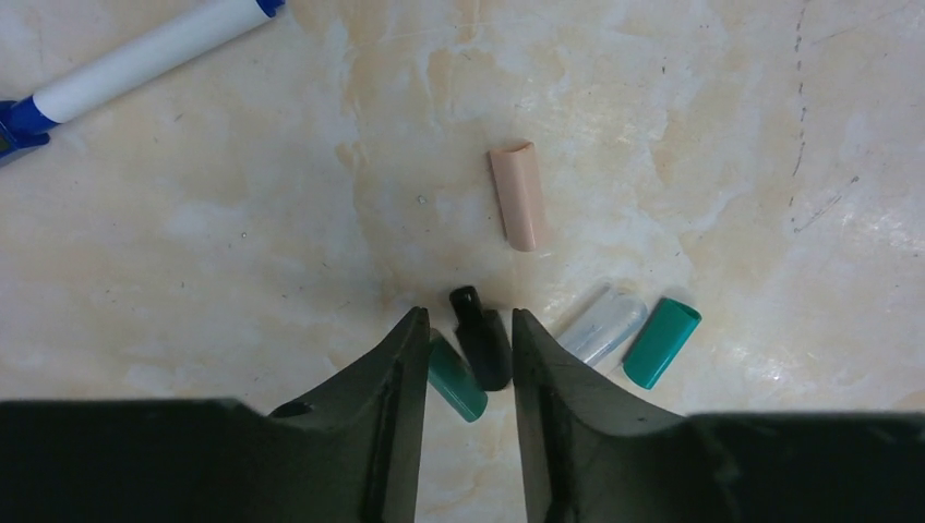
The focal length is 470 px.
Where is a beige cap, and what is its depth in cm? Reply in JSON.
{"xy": [515, 168], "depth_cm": 13.1}
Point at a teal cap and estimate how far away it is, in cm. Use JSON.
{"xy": [672, 321], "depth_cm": 15.4}
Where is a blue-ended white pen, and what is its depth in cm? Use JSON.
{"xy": [201, 29], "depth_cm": 11.7}
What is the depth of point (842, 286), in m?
0.158
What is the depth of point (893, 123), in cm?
13.7
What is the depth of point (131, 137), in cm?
13.5
